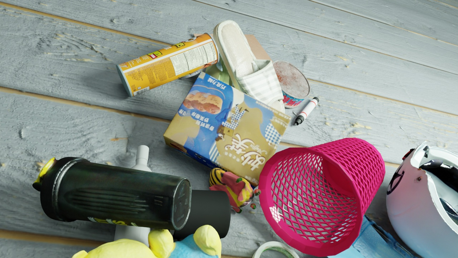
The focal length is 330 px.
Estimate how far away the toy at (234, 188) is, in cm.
59.7
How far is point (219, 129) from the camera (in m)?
0.621
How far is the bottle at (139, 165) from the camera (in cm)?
54.8
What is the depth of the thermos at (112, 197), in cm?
47.0
